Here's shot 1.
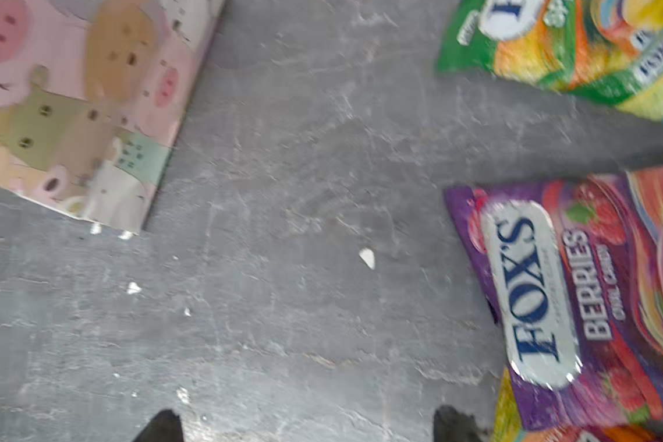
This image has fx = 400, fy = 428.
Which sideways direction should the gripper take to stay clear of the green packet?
left
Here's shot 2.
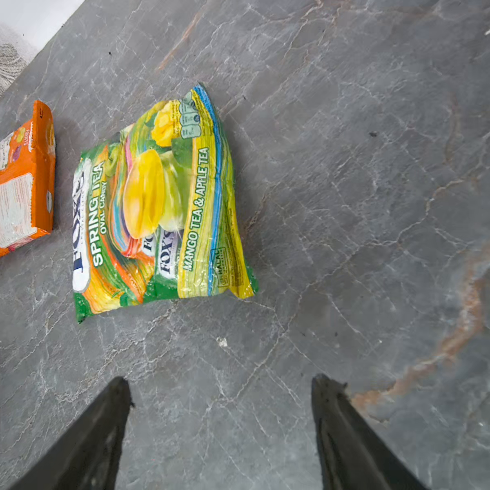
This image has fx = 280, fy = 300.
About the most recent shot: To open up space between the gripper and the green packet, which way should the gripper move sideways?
right
